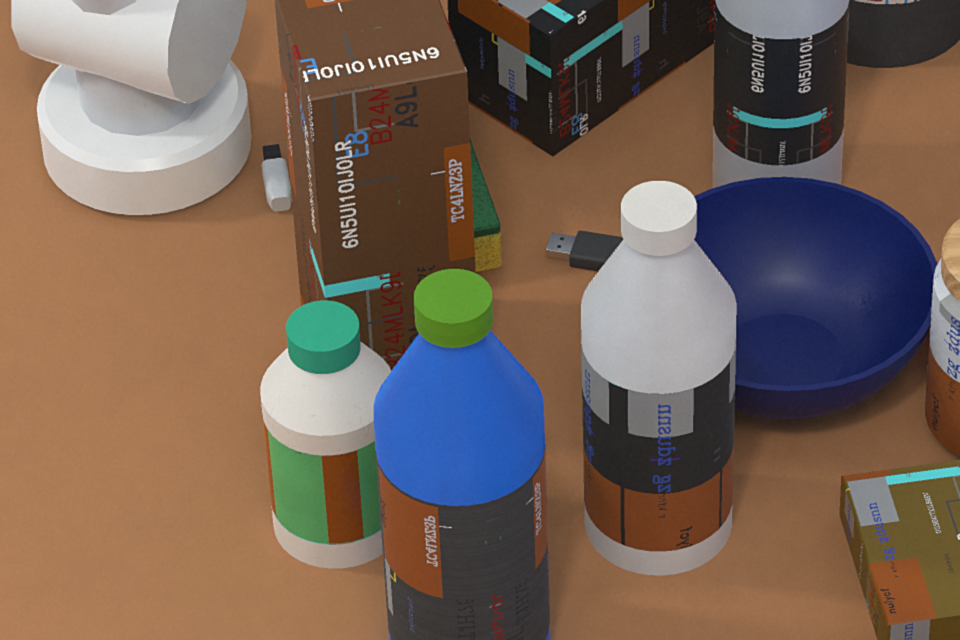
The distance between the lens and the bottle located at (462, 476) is 1.52 meters.
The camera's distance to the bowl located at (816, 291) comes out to 1.77 meters.
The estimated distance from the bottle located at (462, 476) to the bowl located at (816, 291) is 0.31 meters.
